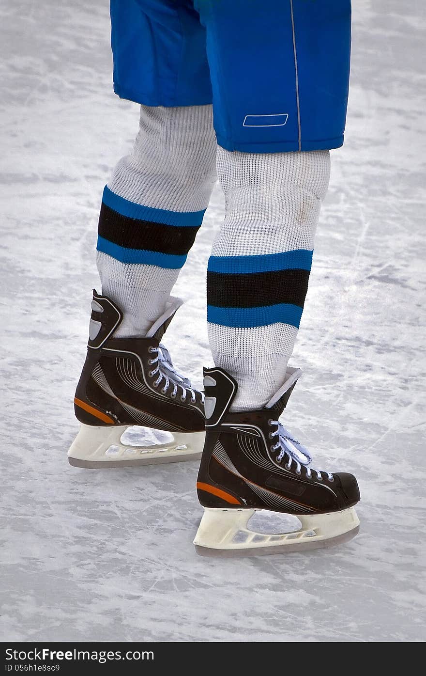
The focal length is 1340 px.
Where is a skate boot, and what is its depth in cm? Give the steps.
Position in the image: (264, 479)
Edge pixels: (205, 369), (314, 547)
Apparent size = sqrt((314 - 205)^2 + (547 - 369)^2) = 209 px
Real size: about 36.4 cm
Depth = focal length * real size / apparent size = 1340 * 36.4 / 209 = 233.4 cm
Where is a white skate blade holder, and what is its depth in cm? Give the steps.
Position in the image: (253, 543)
Edge pixels: (195, 537), (358, 528)
Apparent size = sqrt((358 - 195)^2 + (537 - 528)^2) = 163 px
Real size: about 28.6 cm
Depth = focal length * real size / apparent size = 1340 * 28.6 / 163 = 235.1 cm
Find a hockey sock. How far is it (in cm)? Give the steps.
Position in the image: (262, 265)
Edge pixels: (241, 409), (278, 153)
Apparent size = sqrt((278 - 241)^2 + (409 - 153)^2) = 259 px
Real size: about 43.5 cm
Depth = focal length * real size / apparent size = 1340 * 43.5 / 259 = 225.1 cm
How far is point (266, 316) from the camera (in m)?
2.262
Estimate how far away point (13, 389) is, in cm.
287.6
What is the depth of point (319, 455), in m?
2.663
